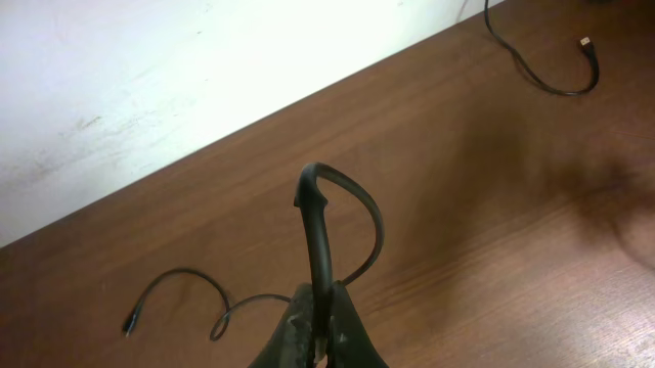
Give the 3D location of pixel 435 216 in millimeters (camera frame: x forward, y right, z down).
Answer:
(544, 175, 51)

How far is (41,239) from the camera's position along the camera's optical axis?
24.69 inches

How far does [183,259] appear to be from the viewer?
0.575 m

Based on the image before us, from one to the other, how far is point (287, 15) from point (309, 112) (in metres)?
0.197

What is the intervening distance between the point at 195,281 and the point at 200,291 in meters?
0.019

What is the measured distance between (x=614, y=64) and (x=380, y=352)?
0.661 metres

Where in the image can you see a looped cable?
(319, 230)

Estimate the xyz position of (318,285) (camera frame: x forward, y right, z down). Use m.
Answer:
(0.083, -0.002, 0.025)

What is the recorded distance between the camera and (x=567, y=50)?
0.631 metres

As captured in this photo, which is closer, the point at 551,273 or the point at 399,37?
the point at 551,273

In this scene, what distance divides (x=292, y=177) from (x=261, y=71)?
19.1 centimetres

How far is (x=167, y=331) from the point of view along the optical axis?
0.532 metres

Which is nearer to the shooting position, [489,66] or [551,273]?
[551,273]

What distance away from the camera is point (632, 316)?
45.4 cm

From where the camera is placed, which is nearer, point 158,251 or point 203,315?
point 203,315

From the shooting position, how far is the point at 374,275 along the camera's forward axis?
52.2cm

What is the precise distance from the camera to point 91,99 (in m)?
0.464

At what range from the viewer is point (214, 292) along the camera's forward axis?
21.47 inches
